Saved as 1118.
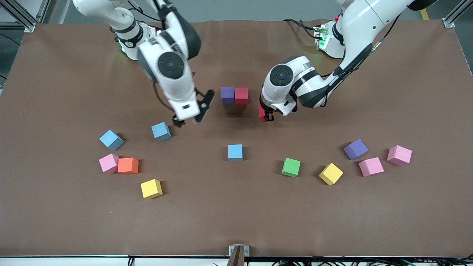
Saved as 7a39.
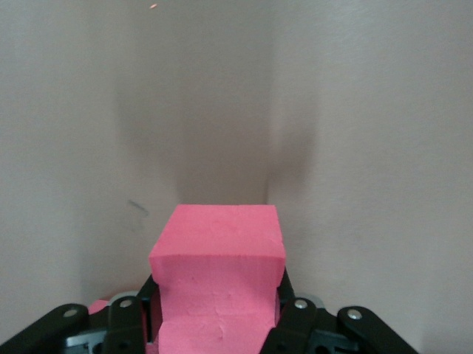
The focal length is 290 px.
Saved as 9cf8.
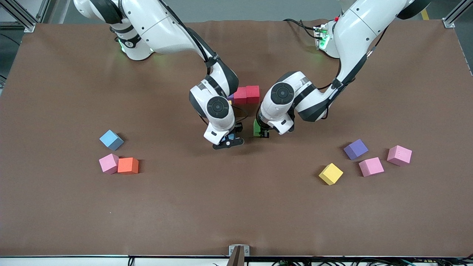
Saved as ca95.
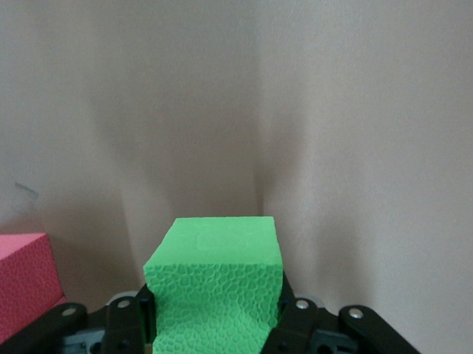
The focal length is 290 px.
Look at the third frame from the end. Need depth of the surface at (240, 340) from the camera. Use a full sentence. From the lens, the surface at (240, 340) is about 13.6 cm away.
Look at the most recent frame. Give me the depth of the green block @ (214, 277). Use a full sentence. The green block @ (214, 277) lies at roughly 11.8 cm from the camera.
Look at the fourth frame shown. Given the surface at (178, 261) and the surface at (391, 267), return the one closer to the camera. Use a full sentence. Checking the surface at (178, 261) against the surface at (391, 267), the one with less depth is the surface at (178, 261).
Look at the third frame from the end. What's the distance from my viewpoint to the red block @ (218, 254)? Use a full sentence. From the lens, the red block @ (218, 254) is about 12.4 cm away.
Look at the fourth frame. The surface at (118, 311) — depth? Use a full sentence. The surface at (118, 311) lies at roughly 10.9 cm from the camera.
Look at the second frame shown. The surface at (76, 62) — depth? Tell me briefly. The surface at (76, 62) is at a depth of 22.1 cm.
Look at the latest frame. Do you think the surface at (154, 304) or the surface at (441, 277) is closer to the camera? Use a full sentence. Depth-wise, of the surface at (154, 304) and the surface at (441, 277), the nearer is the surface at (154, 304).
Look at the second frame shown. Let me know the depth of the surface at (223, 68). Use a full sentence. The camera sees the surface at (223, 68) at a depth of 20.5 cm.
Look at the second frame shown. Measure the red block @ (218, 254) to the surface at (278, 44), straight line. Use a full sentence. The direct distance between the red block @ (218, 254) and the surface at (278, 44) works out to 15.0 cm.
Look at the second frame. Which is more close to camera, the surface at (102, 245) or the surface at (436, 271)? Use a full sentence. Out of the surface at (102, 245) and the surface at (436, 271), closest to the camera is the surface at (436, 271).
